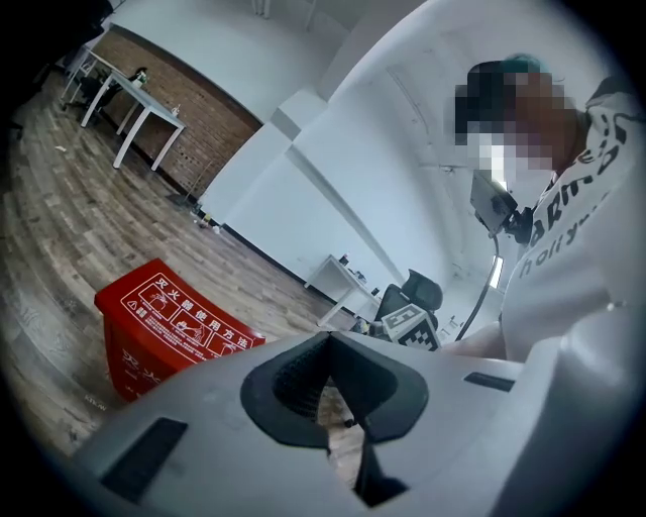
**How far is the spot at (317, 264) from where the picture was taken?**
I'd say 2.56 m.

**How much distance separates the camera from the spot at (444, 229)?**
I'd estimate 3.10 m.

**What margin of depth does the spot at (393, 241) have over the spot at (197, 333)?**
2.49 m farther.

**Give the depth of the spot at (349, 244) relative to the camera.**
It's 2.61 m away.

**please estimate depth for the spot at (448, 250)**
Roughly 3.50 m from the viewpoint.

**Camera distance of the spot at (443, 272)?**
It's roughly 3.80 m from the lens.

